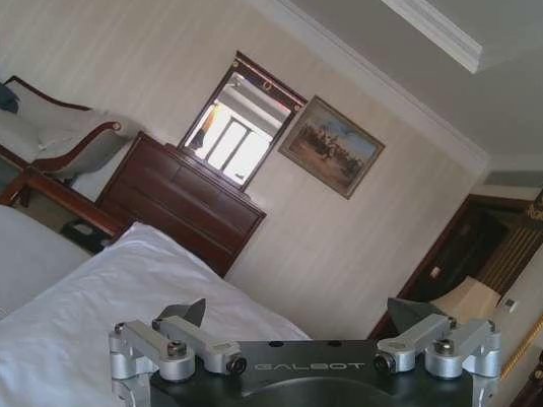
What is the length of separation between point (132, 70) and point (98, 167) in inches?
34.05

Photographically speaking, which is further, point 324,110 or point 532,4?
point 324,110

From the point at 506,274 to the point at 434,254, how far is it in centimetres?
94.7

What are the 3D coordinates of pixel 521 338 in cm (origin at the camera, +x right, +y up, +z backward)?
(148.2, -80.2, -232.2)

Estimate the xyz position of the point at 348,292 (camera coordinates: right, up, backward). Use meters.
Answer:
(0.728, -0.842, -3.741)

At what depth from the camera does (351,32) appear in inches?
126.71

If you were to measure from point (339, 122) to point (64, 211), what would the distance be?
7.842 ft

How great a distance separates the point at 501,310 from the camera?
8.468ft

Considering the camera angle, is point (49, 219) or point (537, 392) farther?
point (49, 219)

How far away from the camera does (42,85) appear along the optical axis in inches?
131.29

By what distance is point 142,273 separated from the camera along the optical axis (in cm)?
121.9

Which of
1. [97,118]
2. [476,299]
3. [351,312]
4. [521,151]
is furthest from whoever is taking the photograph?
[351,312]

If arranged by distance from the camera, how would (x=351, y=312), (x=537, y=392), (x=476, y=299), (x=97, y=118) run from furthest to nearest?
(x=351, y=312) → (x=97, y=118) → (x=476, y=299) → (x=537, y=392)

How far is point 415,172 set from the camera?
3.704 meters

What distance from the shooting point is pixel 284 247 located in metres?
3.652

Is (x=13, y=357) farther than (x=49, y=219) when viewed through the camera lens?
No

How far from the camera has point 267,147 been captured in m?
3.525

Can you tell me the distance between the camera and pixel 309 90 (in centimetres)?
354.9

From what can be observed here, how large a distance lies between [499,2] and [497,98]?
79.2 cm

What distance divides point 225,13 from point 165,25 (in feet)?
1.679

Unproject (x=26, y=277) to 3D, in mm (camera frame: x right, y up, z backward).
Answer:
(-698, -212, -1141)

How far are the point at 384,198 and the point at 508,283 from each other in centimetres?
131.9

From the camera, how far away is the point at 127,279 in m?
1.116
